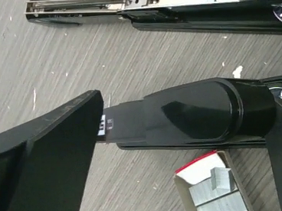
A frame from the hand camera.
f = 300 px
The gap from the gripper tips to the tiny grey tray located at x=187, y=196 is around 4 inches.
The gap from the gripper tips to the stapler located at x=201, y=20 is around 3 inches.
